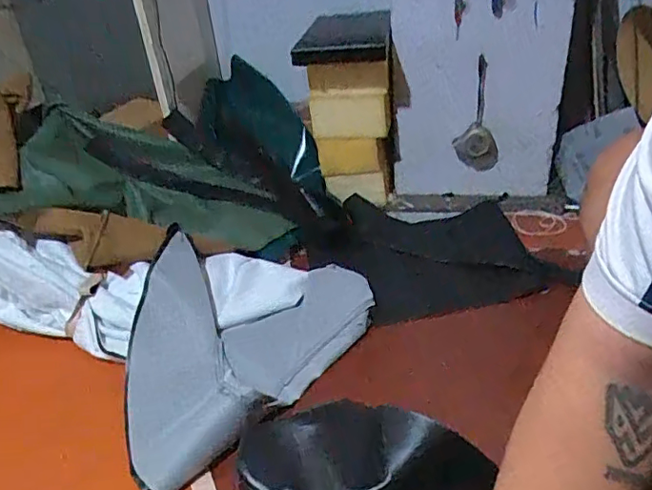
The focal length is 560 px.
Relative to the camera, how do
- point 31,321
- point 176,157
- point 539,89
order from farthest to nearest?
point 176,157
point 539,89
point 31,321

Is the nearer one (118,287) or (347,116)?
(118,287)

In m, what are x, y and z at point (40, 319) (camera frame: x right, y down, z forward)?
(-0.453, 0.119, 0.897)

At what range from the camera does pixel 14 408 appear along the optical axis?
2.519ft

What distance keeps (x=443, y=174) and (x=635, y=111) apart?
1.215 ft

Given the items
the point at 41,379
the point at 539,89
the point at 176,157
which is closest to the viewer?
the point at 41,379

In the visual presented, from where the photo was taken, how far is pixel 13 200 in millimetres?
917

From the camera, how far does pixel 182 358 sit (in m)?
0.79

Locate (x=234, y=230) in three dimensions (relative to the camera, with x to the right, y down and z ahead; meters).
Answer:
(-0.176, -0.028, 1.072)

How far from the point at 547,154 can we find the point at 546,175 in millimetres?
42

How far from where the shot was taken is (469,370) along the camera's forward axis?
87.0 cm

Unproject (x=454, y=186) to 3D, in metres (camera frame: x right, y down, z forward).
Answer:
(0.268, -0.123, 1.160)

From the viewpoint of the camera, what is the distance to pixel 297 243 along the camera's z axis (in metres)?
1.03

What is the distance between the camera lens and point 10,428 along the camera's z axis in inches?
29.16

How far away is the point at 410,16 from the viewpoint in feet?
3.07

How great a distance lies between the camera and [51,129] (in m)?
1.11

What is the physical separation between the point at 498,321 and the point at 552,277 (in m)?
0.13

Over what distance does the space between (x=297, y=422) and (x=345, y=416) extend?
1.95 inches

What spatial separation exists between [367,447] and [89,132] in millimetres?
887

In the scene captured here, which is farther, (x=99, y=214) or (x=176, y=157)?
(x=176, y=157)

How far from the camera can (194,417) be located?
70.2 cm

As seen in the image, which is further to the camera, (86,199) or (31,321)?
(86,199)

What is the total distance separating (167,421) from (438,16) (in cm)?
76.3
